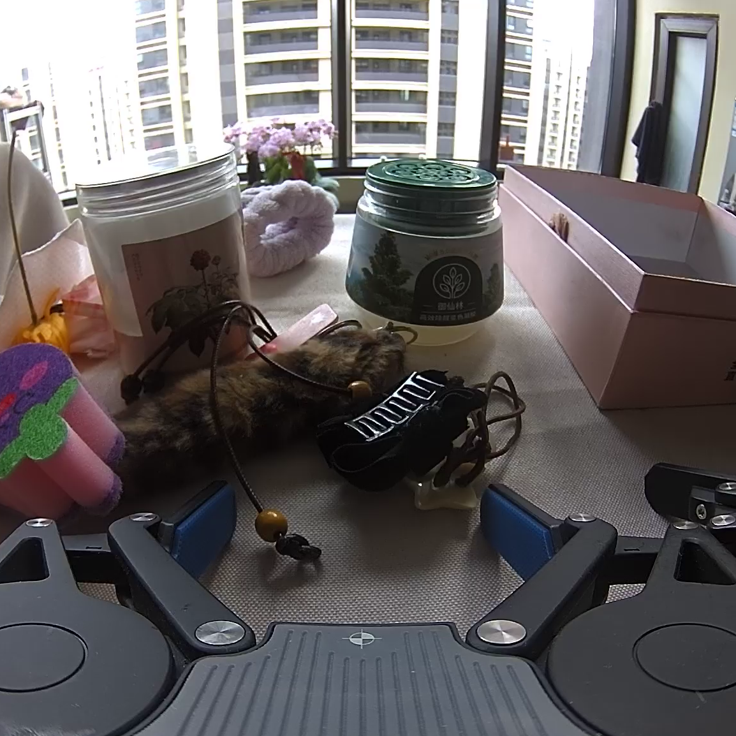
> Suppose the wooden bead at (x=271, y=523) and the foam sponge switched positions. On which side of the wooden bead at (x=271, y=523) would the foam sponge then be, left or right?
right
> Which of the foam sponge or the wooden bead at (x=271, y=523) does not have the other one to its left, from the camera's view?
the foam sponge
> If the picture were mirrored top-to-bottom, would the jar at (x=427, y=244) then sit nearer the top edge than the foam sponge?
no
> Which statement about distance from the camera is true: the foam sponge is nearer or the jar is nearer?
the foam sponge is nearer
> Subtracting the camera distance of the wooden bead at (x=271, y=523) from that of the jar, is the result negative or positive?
positive
